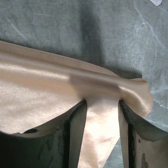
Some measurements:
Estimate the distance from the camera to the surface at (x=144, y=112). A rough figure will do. Roughly 6 in from the viewpoint.
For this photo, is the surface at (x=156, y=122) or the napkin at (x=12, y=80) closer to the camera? The closer one is the napkin at (x=12, y=80).
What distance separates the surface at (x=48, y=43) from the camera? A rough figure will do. Estimated at 5 in.
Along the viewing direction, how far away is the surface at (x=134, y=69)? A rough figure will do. Depth: 5 in.
